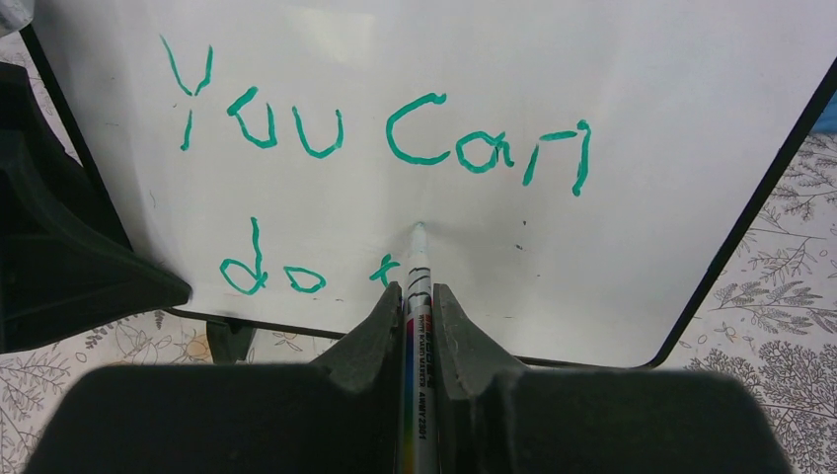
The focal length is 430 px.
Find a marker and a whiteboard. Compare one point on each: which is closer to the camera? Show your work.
Marker: pixel (417, 454), depth ≈ 8.9 cm
Whiteboard: pixel (352, 118), depth ≈ 17.7 cm
Depths: 8.9 < 17.7
Closer: marker
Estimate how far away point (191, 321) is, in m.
0.280
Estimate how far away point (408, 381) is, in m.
0.108
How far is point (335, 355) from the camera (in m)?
0.085
